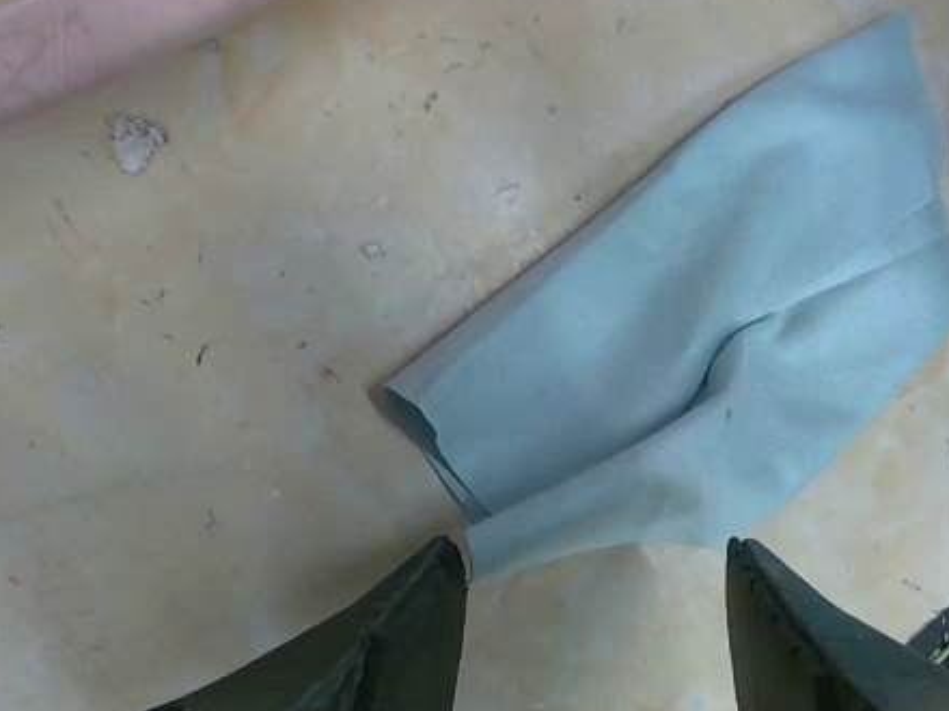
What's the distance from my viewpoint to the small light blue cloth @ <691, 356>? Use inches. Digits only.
6.5
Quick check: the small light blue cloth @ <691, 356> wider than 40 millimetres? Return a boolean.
true
